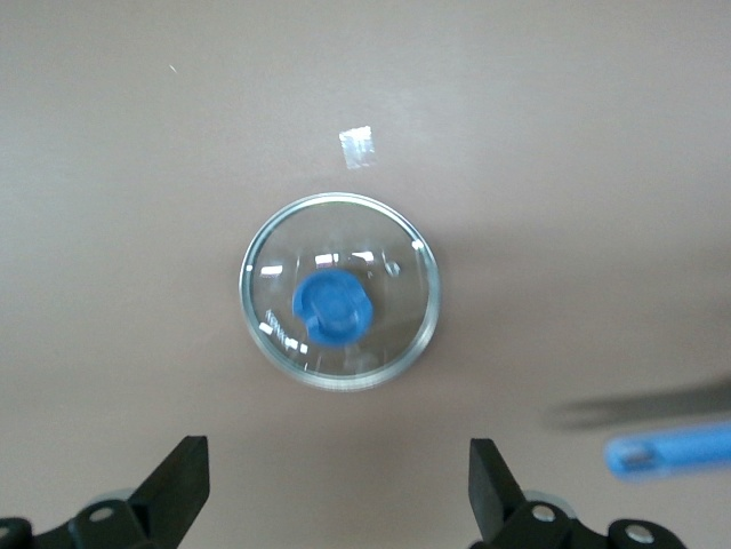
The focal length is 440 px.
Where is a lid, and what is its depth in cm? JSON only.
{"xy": [339, 291], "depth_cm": 33.1}
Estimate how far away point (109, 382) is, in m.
0.406
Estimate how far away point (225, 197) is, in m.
0.367
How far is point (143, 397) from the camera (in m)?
0.408
